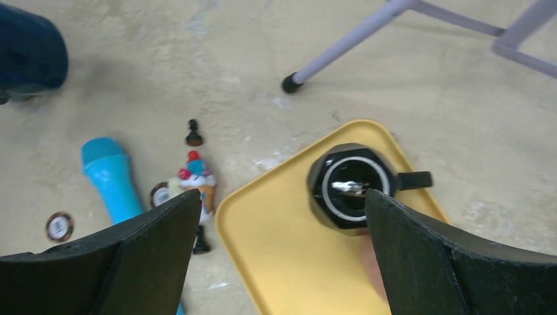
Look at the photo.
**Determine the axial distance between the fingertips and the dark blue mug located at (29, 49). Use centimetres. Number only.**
17.4

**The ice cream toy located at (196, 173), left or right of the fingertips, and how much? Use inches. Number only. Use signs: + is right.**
-3.7

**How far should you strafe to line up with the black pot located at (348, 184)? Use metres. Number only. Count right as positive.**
0.049

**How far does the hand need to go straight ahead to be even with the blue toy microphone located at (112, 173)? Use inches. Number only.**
5.2

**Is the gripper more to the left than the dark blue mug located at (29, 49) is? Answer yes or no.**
No.

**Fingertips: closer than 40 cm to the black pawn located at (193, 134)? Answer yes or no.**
Yes.

